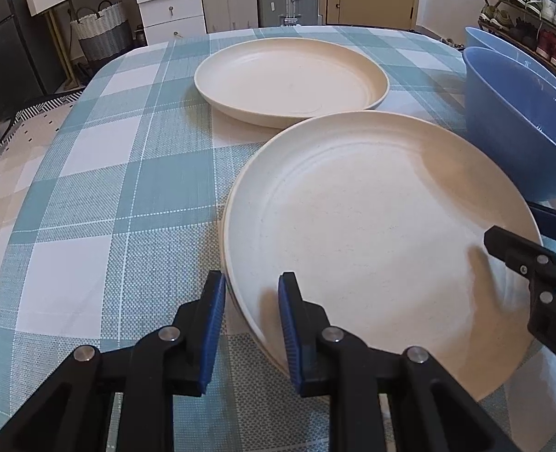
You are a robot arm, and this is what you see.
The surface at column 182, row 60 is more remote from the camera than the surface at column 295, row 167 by 0.203 meters.
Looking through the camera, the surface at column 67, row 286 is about 0.165 meters away.
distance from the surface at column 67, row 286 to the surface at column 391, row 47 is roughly 0.636 meters
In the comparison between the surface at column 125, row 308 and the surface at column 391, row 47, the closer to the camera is the surface at column 125, row 308.
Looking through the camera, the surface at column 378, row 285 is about 0.153 meters away.
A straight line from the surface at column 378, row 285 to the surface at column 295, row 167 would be 0.096 meters long.
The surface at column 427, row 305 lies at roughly 0.146 meters from the camera.
